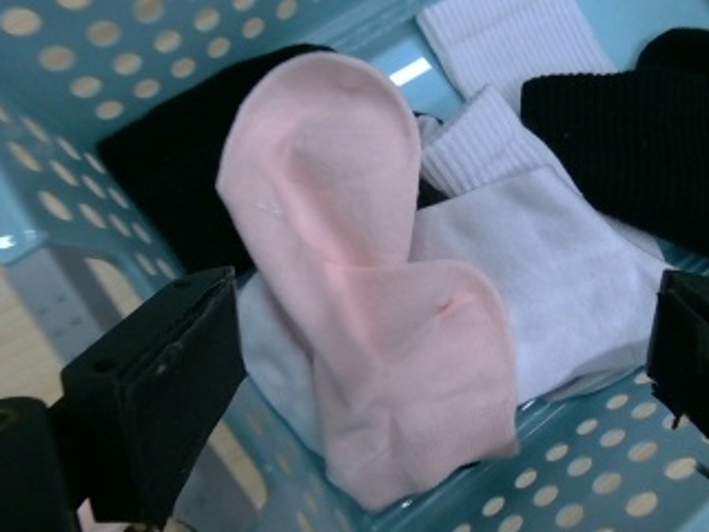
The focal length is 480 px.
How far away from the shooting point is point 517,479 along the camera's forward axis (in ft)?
0.553

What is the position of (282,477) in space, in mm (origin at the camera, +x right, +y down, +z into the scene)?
(-21, 63, 144)

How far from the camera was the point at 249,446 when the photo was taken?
5.41 inches

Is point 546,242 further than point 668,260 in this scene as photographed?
No

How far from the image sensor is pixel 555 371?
0.171 meters

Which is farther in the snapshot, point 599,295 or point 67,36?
point 599,295

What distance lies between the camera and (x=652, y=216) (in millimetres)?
168

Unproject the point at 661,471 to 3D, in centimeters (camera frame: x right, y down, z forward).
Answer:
(8.7, 5.8, 12.7)

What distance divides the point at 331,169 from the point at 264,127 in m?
0.030

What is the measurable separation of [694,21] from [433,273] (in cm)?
18.4

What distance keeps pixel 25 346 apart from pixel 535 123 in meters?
0.209

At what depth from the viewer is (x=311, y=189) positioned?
0.569 feet

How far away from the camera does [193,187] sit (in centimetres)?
18.8

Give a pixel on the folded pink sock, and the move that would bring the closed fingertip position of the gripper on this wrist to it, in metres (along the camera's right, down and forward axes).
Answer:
(375,289), offset (-0.013, 0.000, 0.055)

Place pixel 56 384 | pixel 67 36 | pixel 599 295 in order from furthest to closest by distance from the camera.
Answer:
pixel 56 384 > pixel 599 295 > pixel 67 36

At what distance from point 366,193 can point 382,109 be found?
2.9 cm

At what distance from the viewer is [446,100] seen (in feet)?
0.670

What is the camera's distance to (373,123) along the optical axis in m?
0.165
